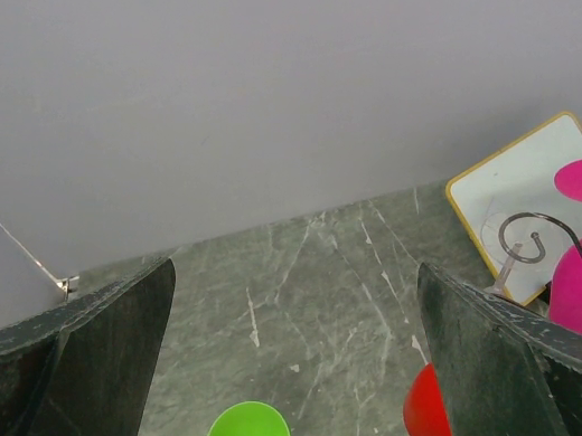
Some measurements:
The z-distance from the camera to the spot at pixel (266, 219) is 791 millimeters.
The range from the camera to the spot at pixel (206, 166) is 664 millimeters.
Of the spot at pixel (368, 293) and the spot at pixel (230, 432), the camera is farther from the spot at pixel (368, 293).
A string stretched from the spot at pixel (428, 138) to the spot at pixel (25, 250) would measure 680 millimeters.
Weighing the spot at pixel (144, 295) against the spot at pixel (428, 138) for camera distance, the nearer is the spot at pixel (144, 295).
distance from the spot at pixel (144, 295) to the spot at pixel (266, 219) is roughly 668 millimeters
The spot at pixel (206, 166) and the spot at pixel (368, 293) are 320 millimeters apart.
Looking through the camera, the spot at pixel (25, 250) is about 695 millimeters away.
